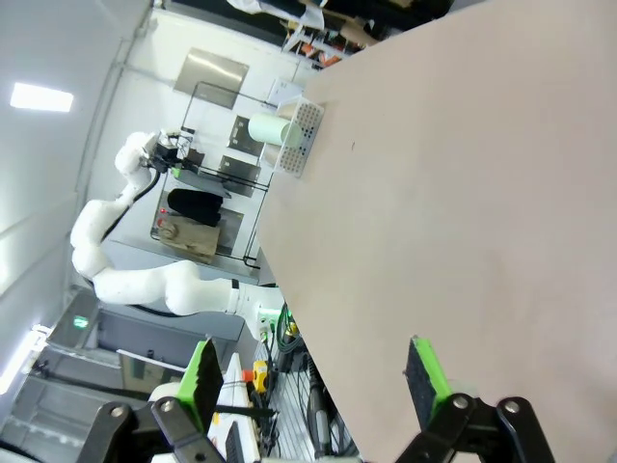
the point at (261, 182) depth:
4.23 m
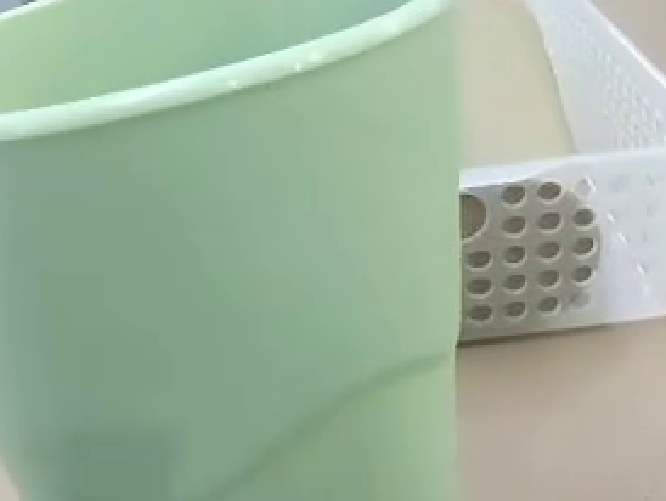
the point at (263, 6) depth:
0.15 m
